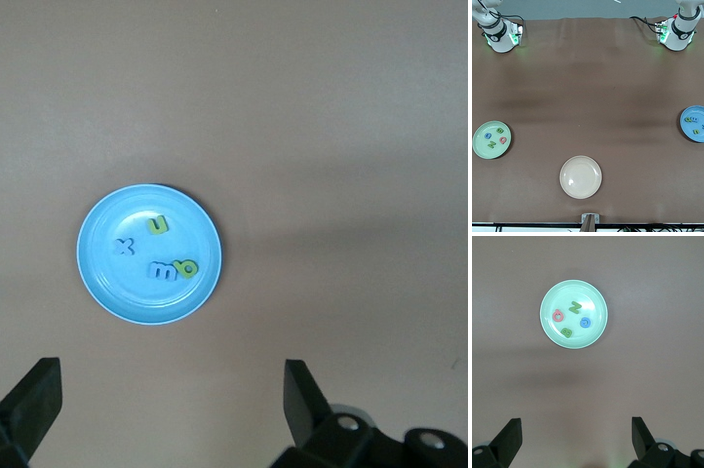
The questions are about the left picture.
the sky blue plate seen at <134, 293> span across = 0.201 metres
